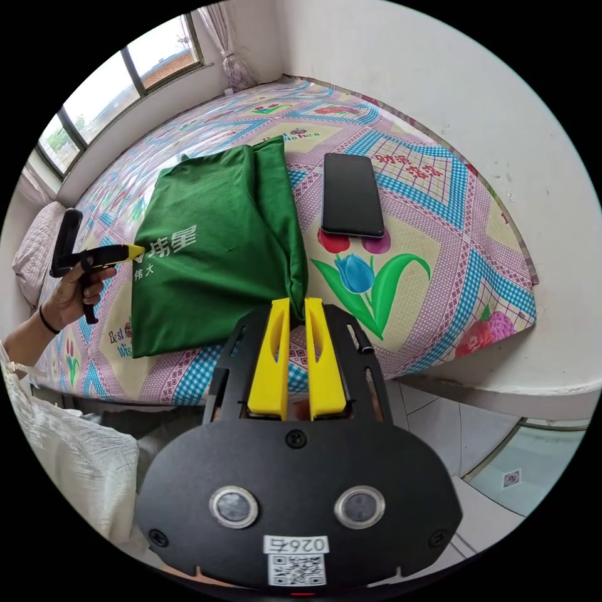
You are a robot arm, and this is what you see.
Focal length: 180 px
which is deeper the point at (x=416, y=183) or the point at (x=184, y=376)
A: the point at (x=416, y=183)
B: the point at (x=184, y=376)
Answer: A
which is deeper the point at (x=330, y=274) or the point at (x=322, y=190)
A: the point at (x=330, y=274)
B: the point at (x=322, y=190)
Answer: B
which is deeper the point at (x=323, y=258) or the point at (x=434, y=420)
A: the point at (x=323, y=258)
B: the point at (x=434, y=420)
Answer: B
